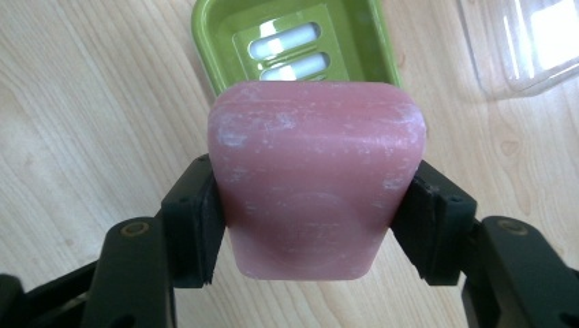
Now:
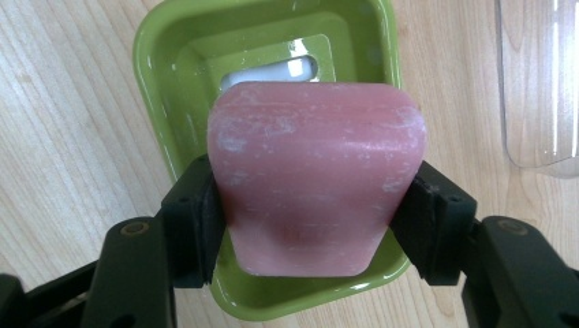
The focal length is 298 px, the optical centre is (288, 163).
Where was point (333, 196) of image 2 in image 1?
moved
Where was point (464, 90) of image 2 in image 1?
[437, 39]
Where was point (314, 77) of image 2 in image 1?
[319, 37]
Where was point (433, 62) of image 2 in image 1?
[409, 19]
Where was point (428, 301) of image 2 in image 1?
hidden
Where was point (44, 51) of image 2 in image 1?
[116, 43]
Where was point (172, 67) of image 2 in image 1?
[219, 34]
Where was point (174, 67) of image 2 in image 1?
[219, 34]
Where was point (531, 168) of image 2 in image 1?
[504, 98]
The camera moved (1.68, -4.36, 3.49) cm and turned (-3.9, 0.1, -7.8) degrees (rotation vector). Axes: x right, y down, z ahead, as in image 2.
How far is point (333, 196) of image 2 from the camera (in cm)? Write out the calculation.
In image 1: it moved, so can't triangulate
Depth ≈ 7.3 cm
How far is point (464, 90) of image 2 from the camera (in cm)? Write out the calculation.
In image 1: (437, 39)
Lens distortion: small
With the camera's turn undone = (437, 39) rotated by (3.9, -0.1, 7.8) degrees = (458, 37)
Shift in y = 37 − 90 = -53 px
Pixels from centre = 37 − 163 = -126 px
Depth = (focal length × move down − pixels from centre × move ahead) ÷ shift = (298 × (-4.36) − (-126) × 3.49) ÷ (-53) = (-1299.28 − (-439.74)) ÷ (-53) = -859.54 ÷ (-53) = 16.2 cm
